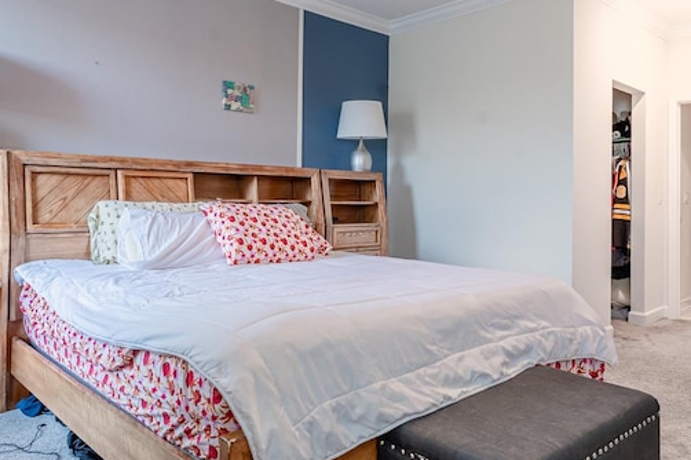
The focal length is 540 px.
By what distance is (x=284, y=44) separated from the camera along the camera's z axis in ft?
13.1

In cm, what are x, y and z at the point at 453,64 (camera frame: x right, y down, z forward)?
(87, -133, 423)

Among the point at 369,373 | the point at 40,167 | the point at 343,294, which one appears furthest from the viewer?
the point at 40,167

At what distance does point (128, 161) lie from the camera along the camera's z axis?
3120 mm

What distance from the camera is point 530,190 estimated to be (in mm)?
3765

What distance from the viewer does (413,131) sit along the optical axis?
15.0ft

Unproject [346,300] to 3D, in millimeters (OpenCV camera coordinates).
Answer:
(4, 227, 1749)

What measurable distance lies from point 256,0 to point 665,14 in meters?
3.25

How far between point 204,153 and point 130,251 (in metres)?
1.17

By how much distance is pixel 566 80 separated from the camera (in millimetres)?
3544

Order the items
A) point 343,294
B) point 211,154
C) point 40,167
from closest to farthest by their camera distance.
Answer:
point 343,294 → point 40,167 → point 211,154

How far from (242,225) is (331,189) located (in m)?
1.52

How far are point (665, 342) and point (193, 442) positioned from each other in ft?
12.1

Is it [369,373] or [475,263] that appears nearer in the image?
[369,373]

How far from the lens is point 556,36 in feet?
11.7

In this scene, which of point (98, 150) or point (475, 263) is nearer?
point (98, 150)

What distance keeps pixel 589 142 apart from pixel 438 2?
5.21 ft

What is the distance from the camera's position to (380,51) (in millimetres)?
4680

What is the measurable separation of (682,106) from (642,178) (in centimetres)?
89

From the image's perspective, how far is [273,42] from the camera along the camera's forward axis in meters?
3.92

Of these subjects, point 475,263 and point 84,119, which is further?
point 475,263

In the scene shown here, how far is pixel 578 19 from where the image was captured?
353cm

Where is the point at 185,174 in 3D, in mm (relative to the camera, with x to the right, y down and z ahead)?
(-988, -348, 3376)
